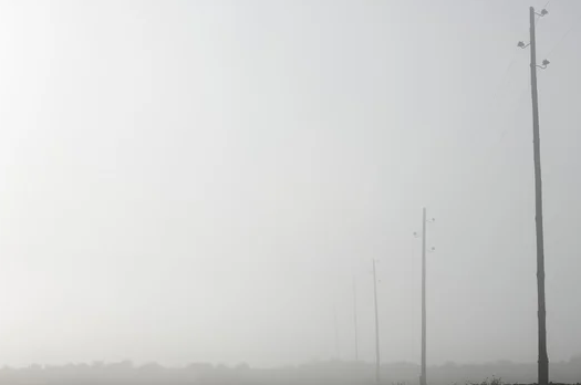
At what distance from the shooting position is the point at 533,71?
3694 cm

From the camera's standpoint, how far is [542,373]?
31.4m

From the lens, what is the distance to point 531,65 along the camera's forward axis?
1459 inches

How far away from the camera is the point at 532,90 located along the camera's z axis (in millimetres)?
36723

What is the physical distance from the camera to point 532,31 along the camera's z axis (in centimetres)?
3752

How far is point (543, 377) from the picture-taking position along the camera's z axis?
31.3 metres
